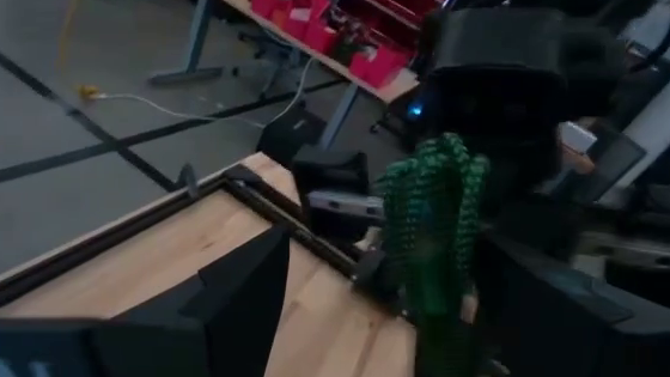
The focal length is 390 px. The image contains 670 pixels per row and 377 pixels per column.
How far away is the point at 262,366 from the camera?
3.42 inches

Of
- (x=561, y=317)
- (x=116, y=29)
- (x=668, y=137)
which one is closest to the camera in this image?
(x=561, y=317)

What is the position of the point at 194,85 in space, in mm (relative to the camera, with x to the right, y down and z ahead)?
(-1028, -756, 2861)

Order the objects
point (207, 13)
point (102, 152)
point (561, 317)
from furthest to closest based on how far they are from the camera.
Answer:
point (207, 13), point (102, 152), point (561, 317)

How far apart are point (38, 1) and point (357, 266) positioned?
334.5 cm

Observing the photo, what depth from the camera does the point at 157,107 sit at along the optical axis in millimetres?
2436

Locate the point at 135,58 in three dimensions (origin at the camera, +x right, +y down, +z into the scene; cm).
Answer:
(-142.2, -93.4, 279.5)

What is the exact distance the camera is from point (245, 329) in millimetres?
75

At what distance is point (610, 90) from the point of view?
0.140 meters

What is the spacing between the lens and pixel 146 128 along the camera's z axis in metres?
2.235

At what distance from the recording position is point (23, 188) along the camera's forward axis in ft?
5.213

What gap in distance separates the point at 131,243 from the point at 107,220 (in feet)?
4.080

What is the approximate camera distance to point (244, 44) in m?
3.924

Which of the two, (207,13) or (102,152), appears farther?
(207,13)

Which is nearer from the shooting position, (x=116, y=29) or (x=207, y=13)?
(x=207, y=13)

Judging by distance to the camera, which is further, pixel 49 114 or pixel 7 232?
pixel 49 114

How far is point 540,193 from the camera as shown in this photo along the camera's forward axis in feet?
0.505

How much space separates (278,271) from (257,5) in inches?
92.11

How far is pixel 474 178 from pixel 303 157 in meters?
0.113

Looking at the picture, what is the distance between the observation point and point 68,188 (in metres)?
1.683

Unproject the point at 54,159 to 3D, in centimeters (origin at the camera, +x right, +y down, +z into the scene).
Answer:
(-125.3, -12.9, 176.6)

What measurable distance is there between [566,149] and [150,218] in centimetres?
201.7

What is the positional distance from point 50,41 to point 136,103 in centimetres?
74.9
